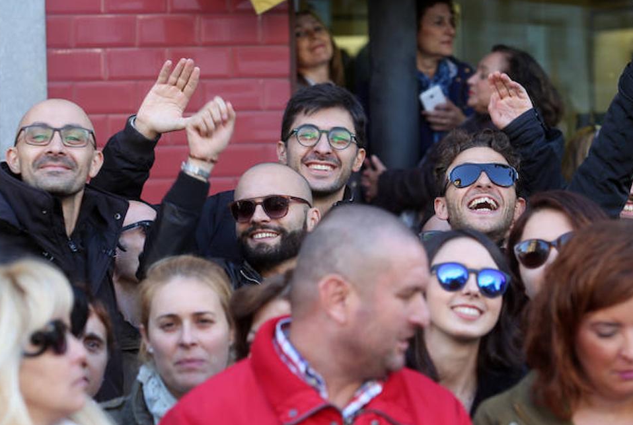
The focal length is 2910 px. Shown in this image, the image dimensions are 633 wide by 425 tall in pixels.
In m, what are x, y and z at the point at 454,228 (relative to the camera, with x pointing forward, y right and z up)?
(10.61, 0.50, -0.06)

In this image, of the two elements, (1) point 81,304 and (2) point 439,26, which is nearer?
(1) point 81,304

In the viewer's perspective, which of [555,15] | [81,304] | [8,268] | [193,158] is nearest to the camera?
[8,268]

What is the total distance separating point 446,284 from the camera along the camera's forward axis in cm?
846

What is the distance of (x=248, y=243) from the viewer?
34.5ft

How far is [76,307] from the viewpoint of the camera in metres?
7.64

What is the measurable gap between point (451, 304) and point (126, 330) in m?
2.48

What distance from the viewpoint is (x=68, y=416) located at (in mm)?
6749

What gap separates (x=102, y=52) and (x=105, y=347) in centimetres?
614

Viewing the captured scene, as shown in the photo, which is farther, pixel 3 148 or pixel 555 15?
pixel 555 15

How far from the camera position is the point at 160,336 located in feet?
28.9

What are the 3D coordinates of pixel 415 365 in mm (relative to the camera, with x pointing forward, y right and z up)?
(8372, 284, -440)

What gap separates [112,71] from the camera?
1495cm

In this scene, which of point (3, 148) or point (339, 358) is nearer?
point (339, 358)

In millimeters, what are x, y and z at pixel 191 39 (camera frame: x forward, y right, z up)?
(15101, -649, 898)

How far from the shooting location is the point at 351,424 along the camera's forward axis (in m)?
6.60

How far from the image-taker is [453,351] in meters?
8.54

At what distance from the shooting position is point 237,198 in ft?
35.2

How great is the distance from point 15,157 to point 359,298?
4619 millimetres

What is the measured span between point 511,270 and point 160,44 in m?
6.16

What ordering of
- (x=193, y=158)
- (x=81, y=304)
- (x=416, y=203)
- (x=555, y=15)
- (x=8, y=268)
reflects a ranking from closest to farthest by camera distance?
(x=8, y=268) < (x=81, y=304) < (x=193, y=158) < (x=416, y=203) < (x=555, y=15)

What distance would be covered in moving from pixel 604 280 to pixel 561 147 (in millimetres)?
4916

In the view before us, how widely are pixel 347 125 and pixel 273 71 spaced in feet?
11.1
